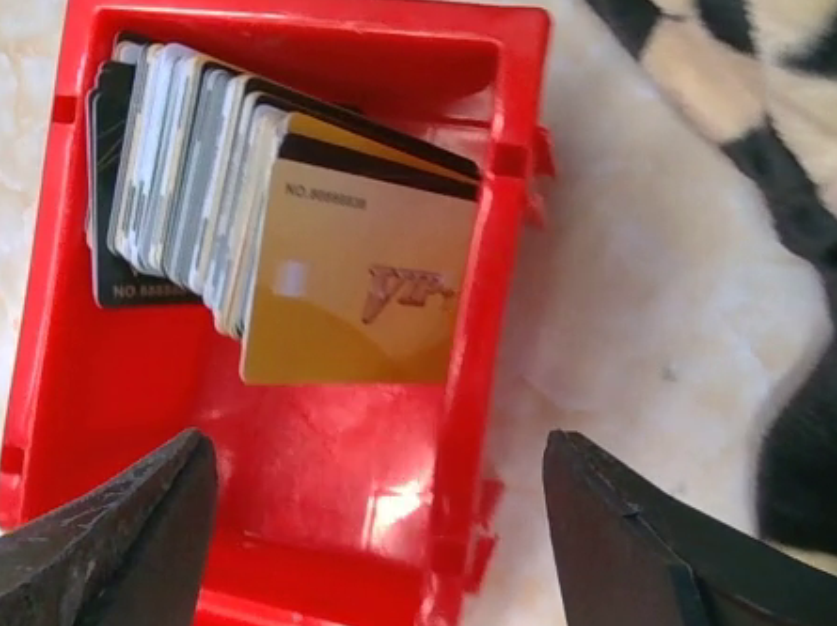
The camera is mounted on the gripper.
1. On which side, left or right, of the fingers is the red bin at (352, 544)?
Left.
2. I want to know how far the red bin is from the camera. (in inches)
Roughly 10.4 inches.
